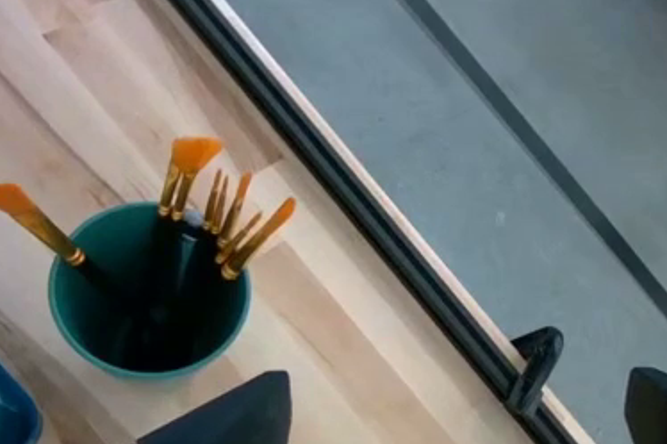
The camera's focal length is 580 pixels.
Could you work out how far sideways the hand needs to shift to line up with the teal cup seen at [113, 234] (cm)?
From here, 15.8 cm left.

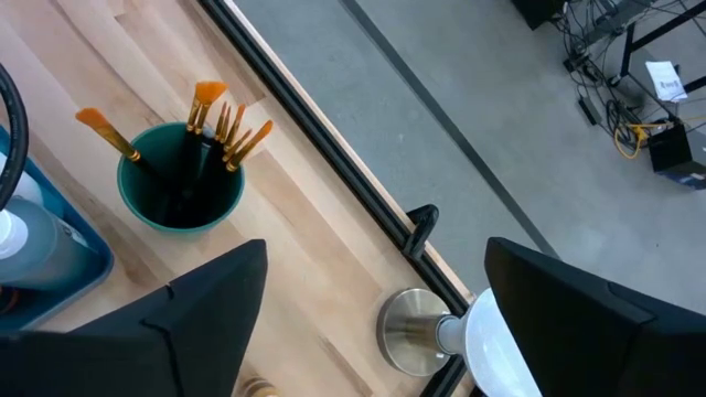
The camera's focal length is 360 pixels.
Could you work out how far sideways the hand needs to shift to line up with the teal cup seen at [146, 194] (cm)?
From here, 17.9 cm left.

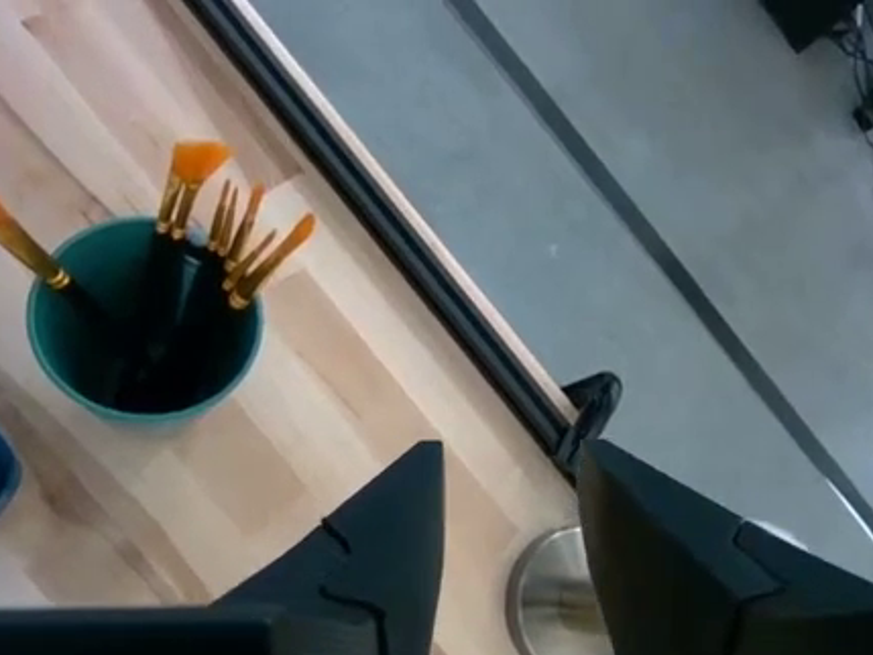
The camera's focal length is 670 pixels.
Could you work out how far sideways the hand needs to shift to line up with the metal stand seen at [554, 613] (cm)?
From here, 4.6 cm right.

